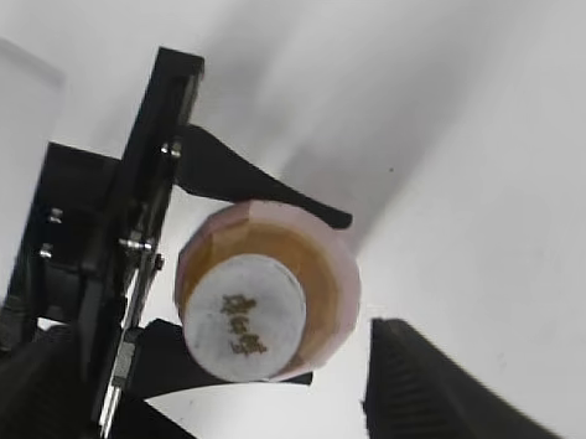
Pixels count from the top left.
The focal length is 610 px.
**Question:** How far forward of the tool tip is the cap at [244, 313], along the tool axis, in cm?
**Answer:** 2.2 cm

